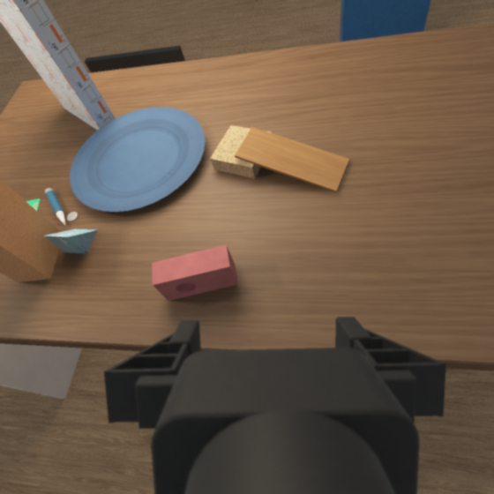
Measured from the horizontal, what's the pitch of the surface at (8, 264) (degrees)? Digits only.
90

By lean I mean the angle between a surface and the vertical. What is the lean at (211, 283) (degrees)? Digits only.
0

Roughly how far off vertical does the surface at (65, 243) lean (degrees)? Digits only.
0

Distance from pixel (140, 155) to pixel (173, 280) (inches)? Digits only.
11.7

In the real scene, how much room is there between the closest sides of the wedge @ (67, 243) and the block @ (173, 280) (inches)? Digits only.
5.7

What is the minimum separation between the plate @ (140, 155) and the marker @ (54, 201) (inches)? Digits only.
1.2

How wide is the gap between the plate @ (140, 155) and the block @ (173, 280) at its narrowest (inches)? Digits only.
5.1

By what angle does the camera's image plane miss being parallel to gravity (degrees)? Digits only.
58

